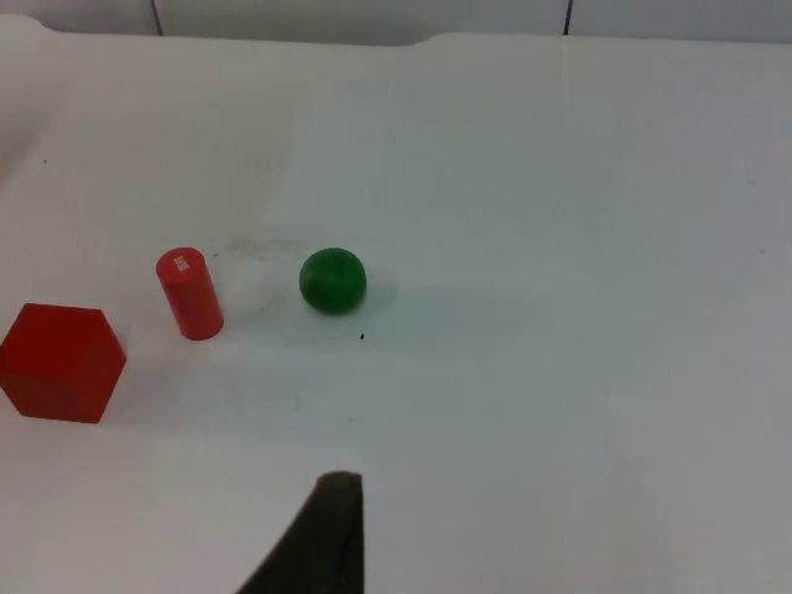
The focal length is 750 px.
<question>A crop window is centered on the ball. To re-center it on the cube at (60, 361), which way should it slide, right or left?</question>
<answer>Left.</answer>
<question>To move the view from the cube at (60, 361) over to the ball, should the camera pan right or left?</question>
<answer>Right.</answer>
